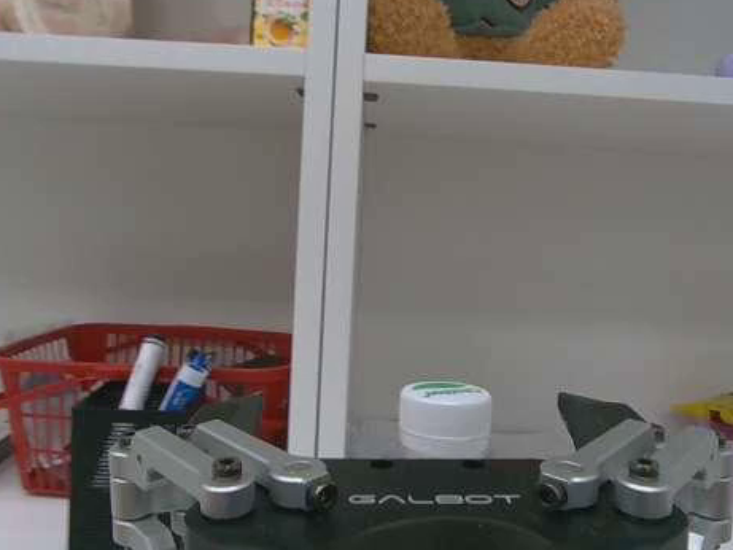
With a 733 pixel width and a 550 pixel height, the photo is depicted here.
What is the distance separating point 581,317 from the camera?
65.8 centimetres

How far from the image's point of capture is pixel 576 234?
0.649m

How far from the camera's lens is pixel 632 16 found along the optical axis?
2.070 feet

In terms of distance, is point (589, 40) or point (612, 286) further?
point (612, 286)

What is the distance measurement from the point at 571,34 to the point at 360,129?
16.9 centimetres

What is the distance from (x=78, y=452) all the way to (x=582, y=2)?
0.457 m

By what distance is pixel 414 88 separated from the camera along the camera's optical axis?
0.418 meters

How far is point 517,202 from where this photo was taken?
646 mm

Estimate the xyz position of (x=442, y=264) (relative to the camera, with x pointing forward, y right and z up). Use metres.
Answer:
(0.654, 0.080, 0.011)

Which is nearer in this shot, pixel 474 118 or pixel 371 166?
pixel 474 118

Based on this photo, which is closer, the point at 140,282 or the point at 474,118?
the point at 474,118

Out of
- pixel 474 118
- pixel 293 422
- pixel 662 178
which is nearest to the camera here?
pixel 293 422

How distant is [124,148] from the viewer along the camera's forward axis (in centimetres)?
64.1

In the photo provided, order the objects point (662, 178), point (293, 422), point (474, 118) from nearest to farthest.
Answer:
point (293, 422)
point (474, 118)
point (662, 178)

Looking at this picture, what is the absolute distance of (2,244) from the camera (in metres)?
0.650

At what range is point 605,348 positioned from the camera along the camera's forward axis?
66.0cm

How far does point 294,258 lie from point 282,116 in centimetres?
15.4

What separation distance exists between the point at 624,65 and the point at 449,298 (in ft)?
0.997

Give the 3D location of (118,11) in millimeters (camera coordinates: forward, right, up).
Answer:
(463, -185, 197)

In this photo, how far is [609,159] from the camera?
641mm

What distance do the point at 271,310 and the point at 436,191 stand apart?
0.212 m

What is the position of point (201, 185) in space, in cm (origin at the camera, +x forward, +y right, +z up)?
(64.4, -17.0, 9.3)

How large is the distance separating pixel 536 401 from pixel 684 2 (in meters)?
0.446
